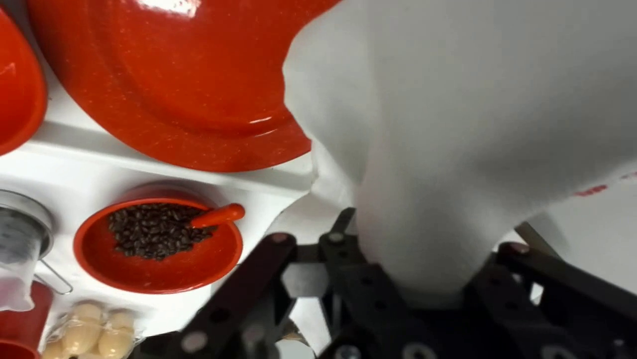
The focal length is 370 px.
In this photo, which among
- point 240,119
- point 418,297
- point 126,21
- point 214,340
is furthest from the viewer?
point 240,119

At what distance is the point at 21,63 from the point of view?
254mm

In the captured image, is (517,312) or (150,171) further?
(150,171)

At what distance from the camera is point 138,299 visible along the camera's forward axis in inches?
20.46

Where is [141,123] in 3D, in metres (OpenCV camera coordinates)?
(-0.158, -0.051, 0.324)

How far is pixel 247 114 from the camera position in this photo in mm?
345

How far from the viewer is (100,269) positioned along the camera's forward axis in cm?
39.7

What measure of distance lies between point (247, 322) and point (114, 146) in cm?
30.5

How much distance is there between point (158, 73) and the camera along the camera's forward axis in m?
0.303

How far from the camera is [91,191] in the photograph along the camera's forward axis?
37.9 cm

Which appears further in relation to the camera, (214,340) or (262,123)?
(262,123)

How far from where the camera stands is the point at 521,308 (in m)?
0.089

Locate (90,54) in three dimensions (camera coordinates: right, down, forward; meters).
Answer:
(-0.175, -0.096, 0.278)

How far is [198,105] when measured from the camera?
330mm

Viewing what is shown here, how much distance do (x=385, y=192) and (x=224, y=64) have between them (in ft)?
0.797

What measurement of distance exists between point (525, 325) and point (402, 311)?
0.087 feet

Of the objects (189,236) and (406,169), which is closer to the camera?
(406,169)

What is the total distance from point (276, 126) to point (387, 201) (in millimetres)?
258

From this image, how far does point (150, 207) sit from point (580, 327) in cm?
38.3

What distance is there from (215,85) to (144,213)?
0.562 ft

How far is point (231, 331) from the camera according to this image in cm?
8.4

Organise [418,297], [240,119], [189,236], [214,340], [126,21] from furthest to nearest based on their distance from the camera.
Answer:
[189,236]
[240,119]
[126,21]
[418,297]
[214,340]

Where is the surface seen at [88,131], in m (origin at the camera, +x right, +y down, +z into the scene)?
(-0.207, -0.045, 0.327)
